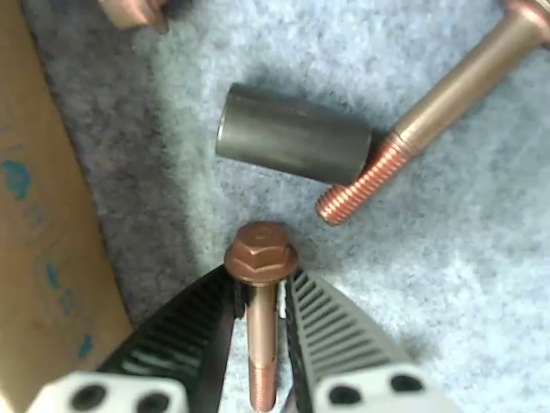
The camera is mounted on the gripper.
<question>Camera distance of the surface at (150, 392)?</question>
<answer>3 inches</answer>
<question>Say the depth of the bolt @ (260, 257).</question>
<answer>4 inches</answer>
<question>Give me the range from the camera to the surface at (422, 24).</question>
<answer>4 inches</answer>
